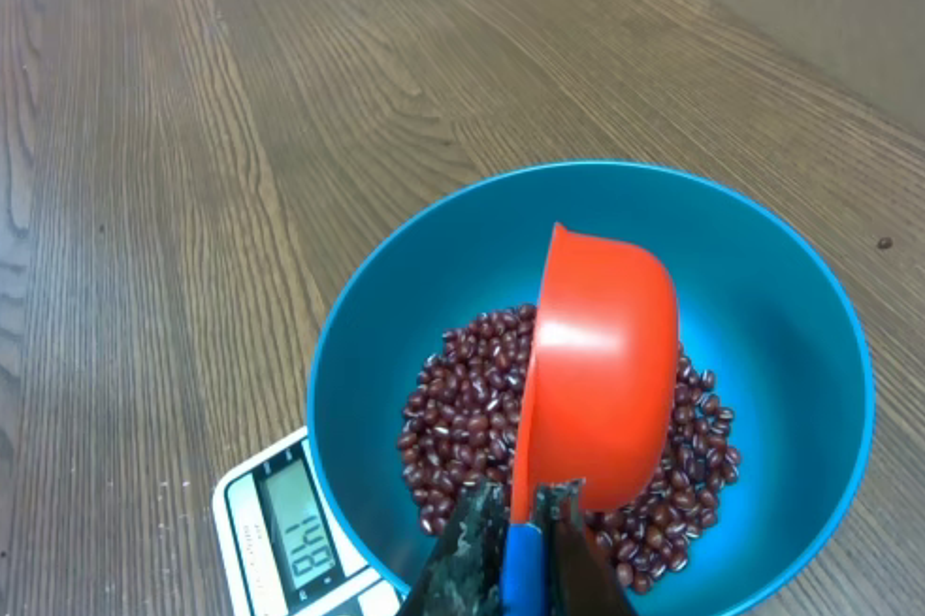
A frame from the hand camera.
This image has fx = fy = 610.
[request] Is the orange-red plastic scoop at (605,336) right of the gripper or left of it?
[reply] right
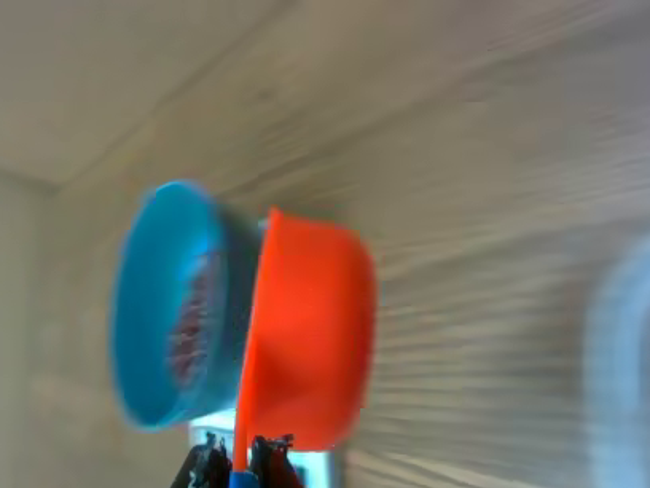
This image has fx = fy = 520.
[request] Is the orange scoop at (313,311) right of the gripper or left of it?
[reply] right
